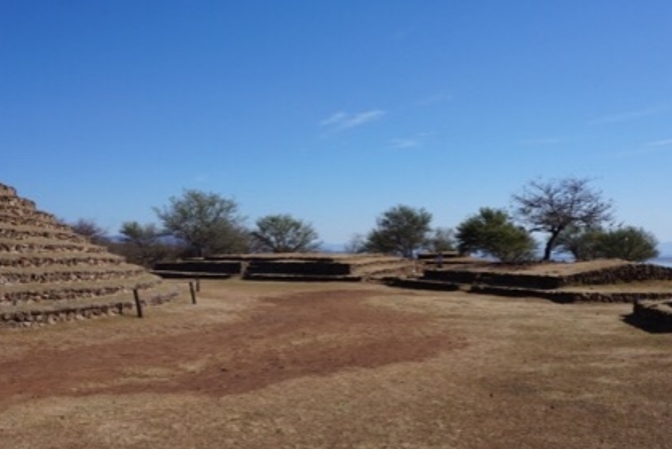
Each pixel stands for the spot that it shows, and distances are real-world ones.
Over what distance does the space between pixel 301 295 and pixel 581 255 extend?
32.8 m

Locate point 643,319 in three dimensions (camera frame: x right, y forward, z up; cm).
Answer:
(805, 1630, -248)

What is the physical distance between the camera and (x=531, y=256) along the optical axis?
55.1m

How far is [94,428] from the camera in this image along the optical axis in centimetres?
733

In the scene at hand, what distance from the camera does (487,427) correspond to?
7056mm

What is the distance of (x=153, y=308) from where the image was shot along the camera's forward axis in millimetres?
19356

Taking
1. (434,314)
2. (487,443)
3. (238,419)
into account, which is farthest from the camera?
(434,314)

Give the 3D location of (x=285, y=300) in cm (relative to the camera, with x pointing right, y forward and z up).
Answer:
(-191, 2450, -288)

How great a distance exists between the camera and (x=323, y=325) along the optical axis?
53.7 feet

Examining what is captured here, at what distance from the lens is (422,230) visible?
61.8 m

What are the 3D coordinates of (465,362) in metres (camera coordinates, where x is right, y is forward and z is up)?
(2.25, 10.98, -2.39)

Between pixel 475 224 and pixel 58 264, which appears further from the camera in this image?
pixel 475 224

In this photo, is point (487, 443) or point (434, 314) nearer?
point (487, 443)

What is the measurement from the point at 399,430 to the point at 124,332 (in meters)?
10.1

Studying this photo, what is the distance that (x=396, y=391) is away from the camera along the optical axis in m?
8.90

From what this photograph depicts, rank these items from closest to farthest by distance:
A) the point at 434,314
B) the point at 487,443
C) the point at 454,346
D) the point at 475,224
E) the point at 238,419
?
the point at 487,443, the point at 238,419, the point at 454,346, the point at 434,314, the point at 475,224

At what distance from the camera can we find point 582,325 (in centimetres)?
1567

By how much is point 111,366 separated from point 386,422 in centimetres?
600

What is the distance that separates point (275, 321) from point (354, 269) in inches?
761

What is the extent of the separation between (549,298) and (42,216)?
19.4 metres

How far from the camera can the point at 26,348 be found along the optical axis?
43.7 ft

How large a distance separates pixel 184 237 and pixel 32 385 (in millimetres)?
51723
